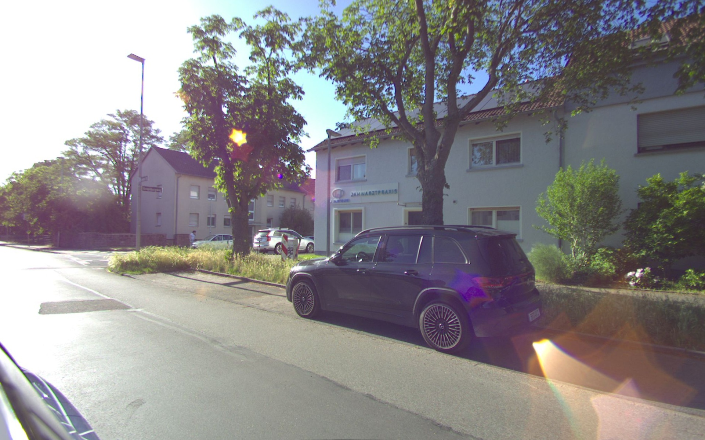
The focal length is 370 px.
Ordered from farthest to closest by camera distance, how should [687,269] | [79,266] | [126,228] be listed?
[126,228] > [79,266] > [687,269]

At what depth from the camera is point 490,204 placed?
15.3m

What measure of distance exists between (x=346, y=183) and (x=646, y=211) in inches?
504

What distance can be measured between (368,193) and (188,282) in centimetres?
1032

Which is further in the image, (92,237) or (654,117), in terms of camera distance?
(92,237)

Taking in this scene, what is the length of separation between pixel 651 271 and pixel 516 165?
6.02 metres

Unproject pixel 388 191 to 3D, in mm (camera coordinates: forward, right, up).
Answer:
(18242, 2078, 1330)

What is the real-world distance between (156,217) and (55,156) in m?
14.4

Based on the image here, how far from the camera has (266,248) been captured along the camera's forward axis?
2449 centimetres

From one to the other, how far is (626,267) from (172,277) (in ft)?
48.2

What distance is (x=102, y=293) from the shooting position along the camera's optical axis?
345 inches

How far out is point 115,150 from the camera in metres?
47.9

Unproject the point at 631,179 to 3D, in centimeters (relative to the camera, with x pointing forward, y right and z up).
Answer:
(1242, 964, 131)

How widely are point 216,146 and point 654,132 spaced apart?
1472cm

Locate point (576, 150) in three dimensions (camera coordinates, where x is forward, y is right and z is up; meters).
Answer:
(13.44, 8.41, 2.42)

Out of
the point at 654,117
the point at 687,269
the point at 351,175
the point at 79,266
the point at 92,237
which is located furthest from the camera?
the point at 92,237

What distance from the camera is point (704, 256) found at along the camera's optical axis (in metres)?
11.2

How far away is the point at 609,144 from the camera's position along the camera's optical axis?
12.8 meters

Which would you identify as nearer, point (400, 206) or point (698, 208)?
point (698, 208)

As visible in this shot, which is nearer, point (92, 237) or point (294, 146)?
point (294, 146)

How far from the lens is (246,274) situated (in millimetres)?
11826

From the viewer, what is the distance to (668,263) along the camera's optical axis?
1123cm

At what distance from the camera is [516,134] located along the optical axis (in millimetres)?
14898
